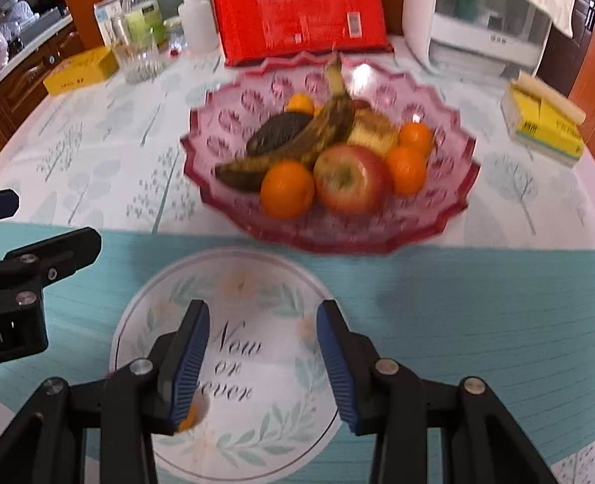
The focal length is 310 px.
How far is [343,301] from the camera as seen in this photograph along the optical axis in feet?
0.823

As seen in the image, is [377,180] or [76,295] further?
[76,295]

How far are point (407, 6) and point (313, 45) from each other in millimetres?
208

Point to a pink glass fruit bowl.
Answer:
[205,178]

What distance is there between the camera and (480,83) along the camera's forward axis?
1.417 feet

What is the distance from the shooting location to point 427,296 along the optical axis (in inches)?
9.87

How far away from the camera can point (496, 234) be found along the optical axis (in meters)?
0.280

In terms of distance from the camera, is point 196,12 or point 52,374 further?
point 196,12

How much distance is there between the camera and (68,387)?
0.194ft

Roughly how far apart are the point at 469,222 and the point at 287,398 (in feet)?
0.799

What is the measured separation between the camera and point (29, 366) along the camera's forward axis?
20.5cm

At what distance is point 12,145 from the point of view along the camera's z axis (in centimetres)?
39.7

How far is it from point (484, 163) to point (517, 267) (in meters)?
0.143

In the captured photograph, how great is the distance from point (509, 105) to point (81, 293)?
0.618 m

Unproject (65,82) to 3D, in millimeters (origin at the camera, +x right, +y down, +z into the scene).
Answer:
(-494, -345, 456)

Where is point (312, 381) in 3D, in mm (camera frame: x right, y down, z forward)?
(14, 106, 218)

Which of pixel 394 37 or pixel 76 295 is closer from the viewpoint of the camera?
pixel 76 295

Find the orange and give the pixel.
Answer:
[189,422]

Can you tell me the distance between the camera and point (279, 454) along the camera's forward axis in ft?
0.620
